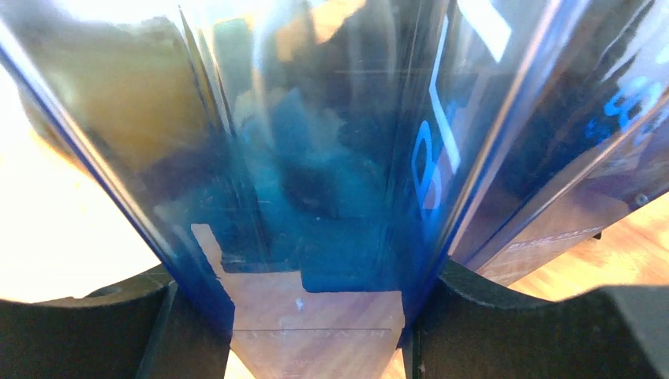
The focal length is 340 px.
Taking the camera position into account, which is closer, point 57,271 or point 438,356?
point 438,356

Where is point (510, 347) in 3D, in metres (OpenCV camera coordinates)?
(0.028, 0.025, 0.052)

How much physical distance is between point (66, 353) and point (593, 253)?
0.346m

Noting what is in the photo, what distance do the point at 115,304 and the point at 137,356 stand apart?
0.040ft

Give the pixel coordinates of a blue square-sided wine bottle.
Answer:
[315,158]

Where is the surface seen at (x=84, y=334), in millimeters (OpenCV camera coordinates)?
(-38, 22, 51)

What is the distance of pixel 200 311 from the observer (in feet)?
0.305

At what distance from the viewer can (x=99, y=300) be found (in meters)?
0.063

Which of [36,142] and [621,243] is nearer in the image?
[621,243]

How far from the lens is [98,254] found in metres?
0.303

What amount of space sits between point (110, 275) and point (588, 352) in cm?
34.3

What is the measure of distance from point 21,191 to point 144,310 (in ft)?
1.284

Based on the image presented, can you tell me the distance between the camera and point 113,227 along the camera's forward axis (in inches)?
12.46

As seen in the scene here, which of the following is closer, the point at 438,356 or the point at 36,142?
the point at 438,356

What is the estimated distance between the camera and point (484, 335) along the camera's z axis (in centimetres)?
5.7

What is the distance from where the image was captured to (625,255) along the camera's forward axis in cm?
27.7

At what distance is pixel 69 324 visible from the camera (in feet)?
0.157

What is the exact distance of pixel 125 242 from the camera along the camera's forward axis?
30.8 cm
